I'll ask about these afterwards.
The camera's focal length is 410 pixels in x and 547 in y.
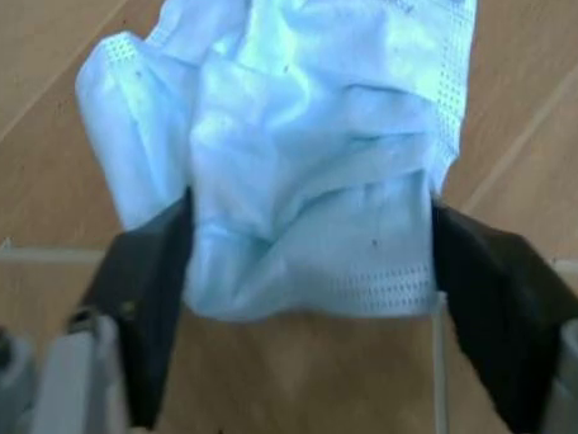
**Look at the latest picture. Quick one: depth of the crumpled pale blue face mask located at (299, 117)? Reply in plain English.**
The range from the camera to the crumpled pale blue face mask located at (299, 117) is 5.5 inches.

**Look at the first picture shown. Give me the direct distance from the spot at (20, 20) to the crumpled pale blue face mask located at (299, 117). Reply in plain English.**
The vector from the spot at (20, 20) to the crumpled pale blue face mask located at (299, 117) has a length of 6.3 inches.

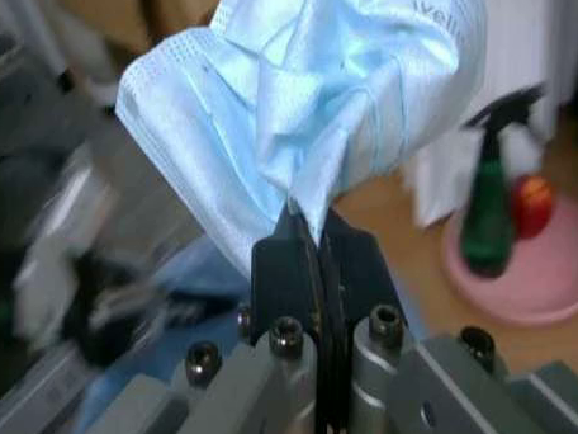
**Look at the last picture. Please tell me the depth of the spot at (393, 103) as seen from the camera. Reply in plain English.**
The spot at (393, 103) sits 5.2 inches from the camera.

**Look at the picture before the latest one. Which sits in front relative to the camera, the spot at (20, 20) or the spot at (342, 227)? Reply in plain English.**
Weighing the spot at (20, 20) against the spot at (342, 227) for camera distance, the nearer is the spot at (342, 227).

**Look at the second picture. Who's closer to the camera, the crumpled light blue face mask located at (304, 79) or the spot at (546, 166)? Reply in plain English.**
Looking at the crumpled light blue face mask located at (304, 79) and the spot at (546, 166), the camera sits closer to the crumpled light blue face mask located at (304, 79).

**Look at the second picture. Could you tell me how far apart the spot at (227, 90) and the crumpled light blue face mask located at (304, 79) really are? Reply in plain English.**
The vector from the spot at (227, 90) to the crumpled light blue face mask located at (304, 79) has a length of 1.4 inches.

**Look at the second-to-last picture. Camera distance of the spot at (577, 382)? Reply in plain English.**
The spot at (577, 382) has a depth from the camera of 3.1 inches.

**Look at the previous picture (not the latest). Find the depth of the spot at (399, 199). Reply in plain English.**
The estimated depth of the spot at (399, 199) from the camera is 5.2 inches.

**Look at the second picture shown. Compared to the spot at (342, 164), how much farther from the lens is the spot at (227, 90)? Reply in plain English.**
The extra depth of the spot at (227, 90) over the spot at (342, 164) is 1.0 inches.

